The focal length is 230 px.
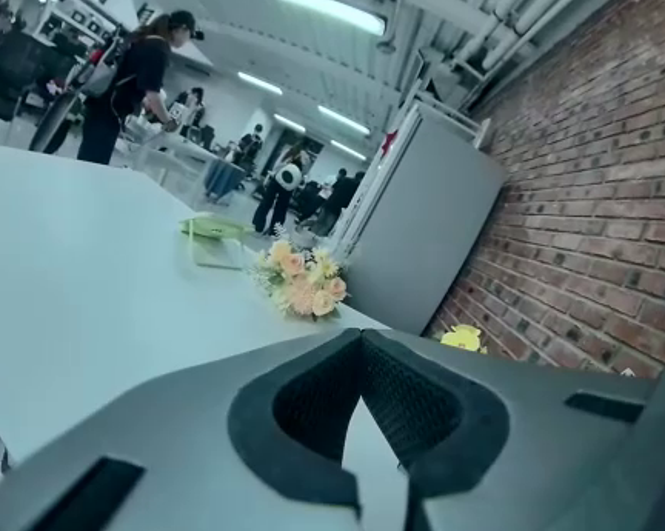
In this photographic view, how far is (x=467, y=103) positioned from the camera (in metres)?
1.75

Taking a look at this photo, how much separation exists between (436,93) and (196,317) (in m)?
2.51

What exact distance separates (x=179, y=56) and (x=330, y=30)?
4269mm

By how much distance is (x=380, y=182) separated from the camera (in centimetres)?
92.0

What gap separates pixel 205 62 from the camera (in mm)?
3583

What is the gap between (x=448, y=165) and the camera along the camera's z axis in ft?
2.85

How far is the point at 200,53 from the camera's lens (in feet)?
11.63

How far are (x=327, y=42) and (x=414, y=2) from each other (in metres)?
1.87

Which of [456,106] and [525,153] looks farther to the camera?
[456,106]

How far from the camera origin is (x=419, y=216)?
939 mm

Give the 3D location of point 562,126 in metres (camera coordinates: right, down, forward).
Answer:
(0.978, -0.537, 0.591)

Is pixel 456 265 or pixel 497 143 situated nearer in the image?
pixel 456 265

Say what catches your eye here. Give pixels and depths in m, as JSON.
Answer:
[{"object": "peach bouquet", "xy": [305, 285], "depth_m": 0.441}]

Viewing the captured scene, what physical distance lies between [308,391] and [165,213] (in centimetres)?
63.9

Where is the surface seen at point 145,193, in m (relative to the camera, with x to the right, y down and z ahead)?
(-0.536, -0.177, 0.552)

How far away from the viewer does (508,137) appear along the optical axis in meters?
1.02

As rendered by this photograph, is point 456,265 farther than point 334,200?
No

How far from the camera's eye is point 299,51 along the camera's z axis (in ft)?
8.99
